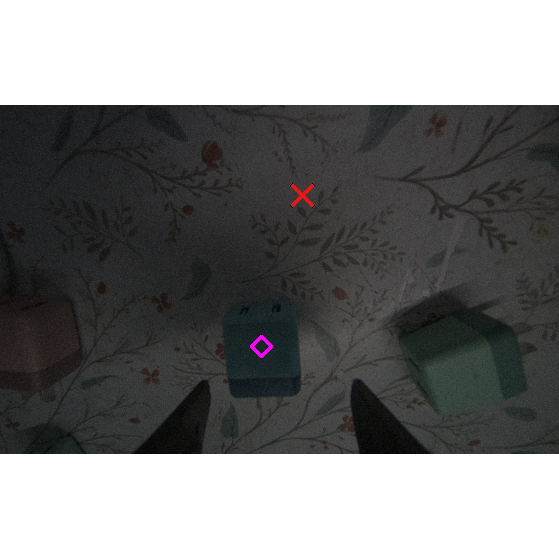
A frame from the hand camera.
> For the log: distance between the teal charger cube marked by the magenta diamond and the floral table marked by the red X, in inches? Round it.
About 3 inches.
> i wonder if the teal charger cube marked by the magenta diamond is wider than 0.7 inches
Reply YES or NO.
YES.
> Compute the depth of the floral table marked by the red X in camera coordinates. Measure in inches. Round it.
About 4 inches.
